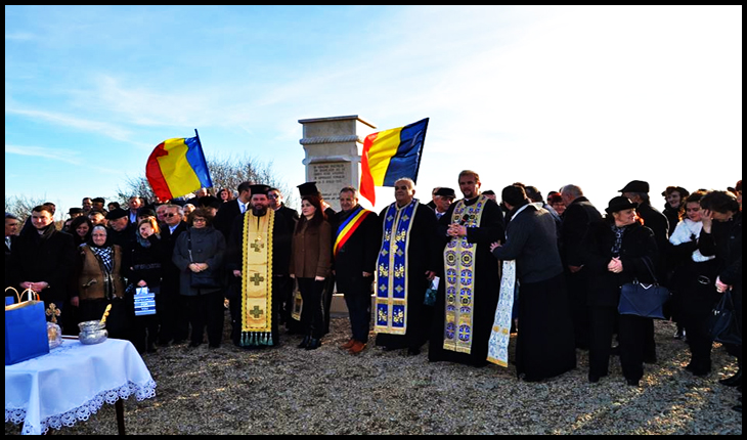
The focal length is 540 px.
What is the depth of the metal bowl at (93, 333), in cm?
405.1
